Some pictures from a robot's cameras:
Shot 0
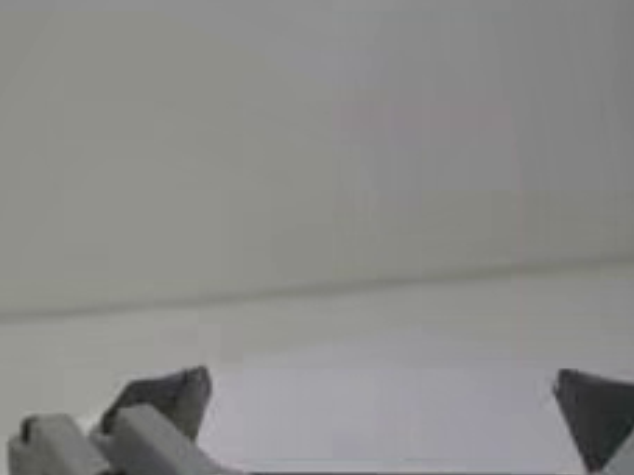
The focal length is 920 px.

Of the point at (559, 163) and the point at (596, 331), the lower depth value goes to the point at (596, 331).
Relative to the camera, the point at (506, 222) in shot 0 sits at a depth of 0.664 meters.
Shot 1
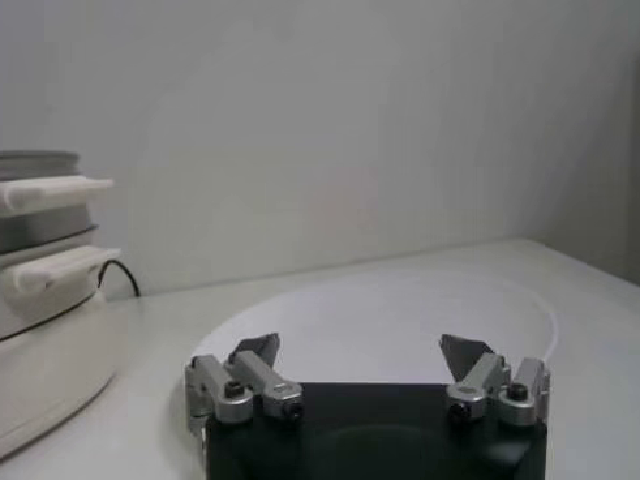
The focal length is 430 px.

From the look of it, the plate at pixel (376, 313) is 0.479 meters from the camera.
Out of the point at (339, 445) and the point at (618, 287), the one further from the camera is the point at (618, 287).
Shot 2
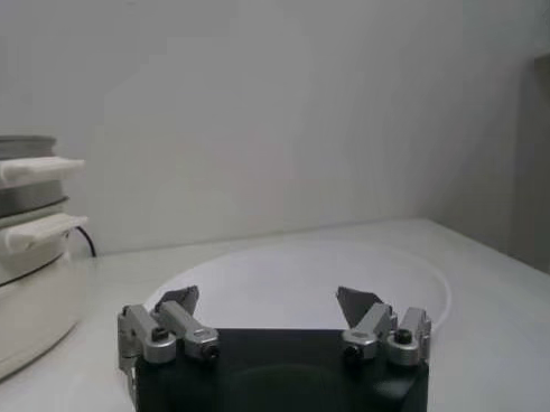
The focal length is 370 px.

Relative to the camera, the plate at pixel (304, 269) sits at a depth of 0.509 meters.
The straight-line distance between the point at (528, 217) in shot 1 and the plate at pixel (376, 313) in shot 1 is 0.400 meters.
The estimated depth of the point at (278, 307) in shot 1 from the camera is 0.499 meters.
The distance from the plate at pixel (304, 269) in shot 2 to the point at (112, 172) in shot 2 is 0.431 meters.
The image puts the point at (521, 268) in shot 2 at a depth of 0.458 meters.
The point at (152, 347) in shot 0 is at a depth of 0.609 meters.
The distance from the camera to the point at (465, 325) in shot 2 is 0.347 meters.
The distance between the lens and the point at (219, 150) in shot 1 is 0.694 meters.
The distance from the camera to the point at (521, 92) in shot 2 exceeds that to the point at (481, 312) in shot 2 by 0.368 meters.
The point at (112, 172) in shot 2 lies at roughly 0.697 meters from the camera.
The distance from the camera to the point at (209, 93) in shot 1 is 0.675 meters.
